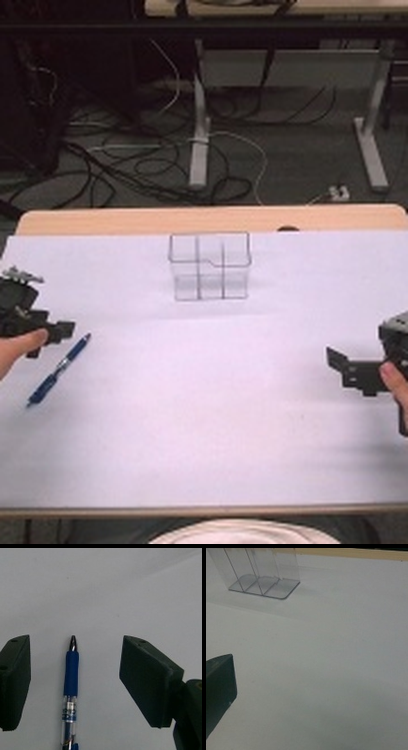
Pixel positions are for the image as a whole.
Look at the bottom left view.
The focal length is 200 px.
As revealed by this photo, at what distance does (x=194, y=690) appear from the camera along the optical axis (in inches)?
3.03

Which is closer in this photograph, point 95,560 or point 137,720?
point 137,720

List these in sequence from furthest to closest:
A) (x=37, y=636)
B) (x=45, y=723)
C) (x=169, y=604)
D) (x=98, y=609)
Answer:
(x=169, y=604) > (x=98, y=609) > (x=37, y=636) > (x=45, y=723)

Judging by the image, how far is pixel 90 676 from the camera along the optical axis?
185mm

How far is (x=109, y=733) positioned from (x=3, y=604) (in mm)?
153

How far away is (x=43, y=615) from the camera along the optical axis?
19.2 centimetres

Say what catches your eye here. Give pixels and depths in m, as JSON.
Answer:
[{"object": "pen", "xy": [71, 692], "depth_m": 0.166}]

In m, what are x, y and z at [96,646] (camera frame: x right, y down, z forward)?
(-0.005, -0.002, 0.195)

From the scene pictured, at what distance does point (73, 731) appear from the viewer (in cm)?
15.9

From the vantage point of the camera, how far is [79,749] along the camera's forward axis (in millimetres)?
164

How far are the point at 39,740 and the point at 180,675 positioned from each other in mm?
127

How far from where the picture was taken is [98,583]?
21.8 cm

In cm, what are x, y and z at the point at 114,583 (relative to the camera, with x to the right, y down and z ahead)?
(1.3, -7.0, 22.3)

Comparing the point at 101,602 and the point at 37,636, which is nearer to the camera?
the point at 37,636

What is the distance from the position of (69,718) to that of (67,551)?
6.89 inches

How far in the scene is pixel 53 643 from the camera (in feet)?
0.61

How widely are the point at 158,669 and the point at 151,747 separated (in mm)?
122

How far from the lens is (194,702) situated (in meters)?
0.07
